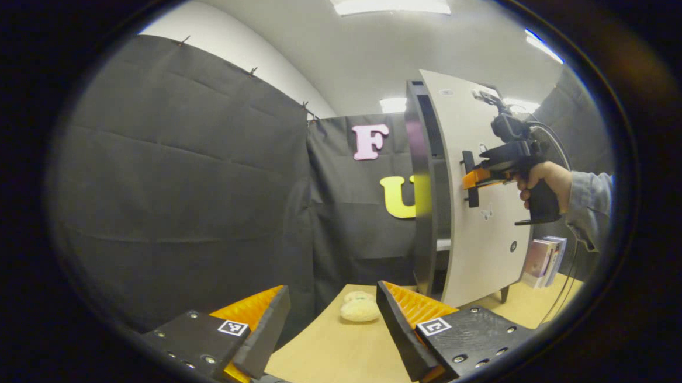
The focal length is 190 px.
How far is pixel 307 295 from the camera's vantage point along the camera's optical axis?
1.093m

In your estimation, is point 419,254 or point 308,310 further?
point 308,310

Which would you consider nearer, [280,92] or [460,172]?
[460,172]

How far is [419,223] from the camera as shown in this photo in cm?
70.8

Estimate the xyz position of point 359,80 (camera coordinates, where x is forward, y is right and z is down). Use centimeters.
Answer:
(253.6, 32.6, -203.6)

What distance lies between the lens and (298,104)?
1.344 meters

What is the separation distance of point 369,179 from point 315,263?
2.590 ft

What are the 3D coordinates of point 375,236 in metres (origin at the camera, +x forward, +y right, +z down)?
(1.215, 0.235, 0.342)

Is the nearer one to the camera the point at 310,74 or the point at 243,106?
the point at 243,106

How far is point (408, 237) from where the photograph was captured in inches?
45.95

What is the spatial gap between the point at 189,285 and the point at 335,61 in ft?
9.845

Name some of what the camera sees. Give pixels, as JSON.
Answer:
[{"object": "wooden table", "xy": [329, 355]}, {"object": "white cabinet door", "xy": [481, 250]}]

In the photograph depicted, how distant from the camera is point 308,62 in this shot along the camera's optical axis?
6.628 ft

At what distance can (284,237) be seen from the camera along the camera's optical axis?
1.034m

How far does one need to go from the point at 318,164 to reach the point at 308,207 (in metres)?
0.369

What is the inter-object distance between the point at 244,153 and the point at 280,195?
14.29 inches

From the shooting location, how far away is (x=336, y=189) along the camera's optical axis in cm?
133.4

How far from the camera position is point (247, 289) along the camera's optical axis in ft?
2.306
